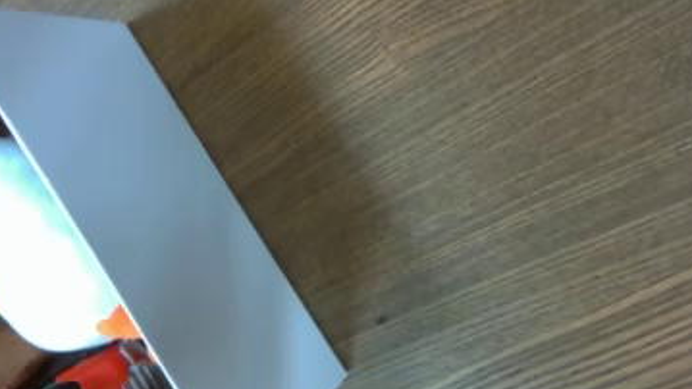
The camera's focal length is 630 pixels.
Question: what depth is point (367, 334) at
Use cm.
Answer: 27.6 cm

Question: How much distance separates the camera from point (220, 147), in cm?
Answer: 28.6 cm

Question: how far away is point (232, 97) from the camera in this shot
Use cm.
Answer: 28.0 cm

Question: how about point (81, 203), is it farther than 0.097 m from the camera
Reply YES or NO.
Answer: YES

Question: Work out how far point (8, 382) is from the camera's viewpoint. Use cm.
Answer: 27.5 cm

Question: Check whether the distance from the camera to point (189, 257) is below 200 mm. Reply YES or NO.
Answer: NO

